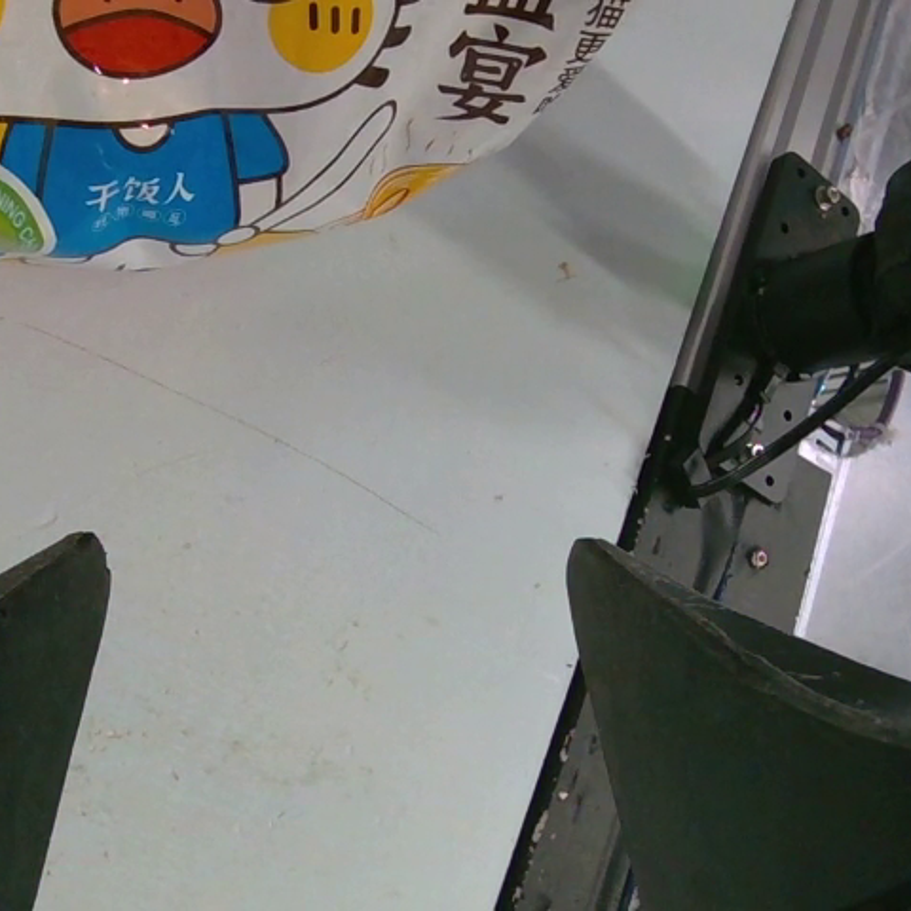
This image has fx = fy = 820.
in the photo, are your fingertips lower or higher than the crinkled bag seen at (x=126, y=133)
lower
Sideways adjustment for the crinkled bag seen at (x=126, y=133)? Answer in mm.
left: 45
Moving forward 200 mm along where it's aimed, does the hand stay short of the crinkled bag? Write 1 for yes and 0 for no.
0
